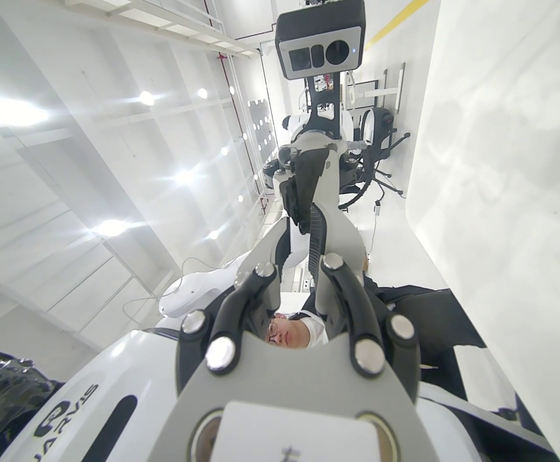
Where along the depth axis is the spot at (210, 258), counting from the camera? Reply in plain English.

The spot at (210, 258) sits 4.82 m from the camera.

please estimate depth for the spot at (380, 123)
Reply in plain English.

From the lens, the spot at (380, 123) is about 2.49 m away.

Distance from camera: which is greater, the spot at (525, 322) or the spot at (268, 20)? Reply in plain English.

From the camera's viewpoint, the farther of the spot at (525, 322) and the spot at (268, 20) is the spot at (268, 20).

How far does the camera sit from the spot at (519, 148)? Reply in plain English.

Looking through the camera, the spot at (519, 148) is about 0.19 m away.

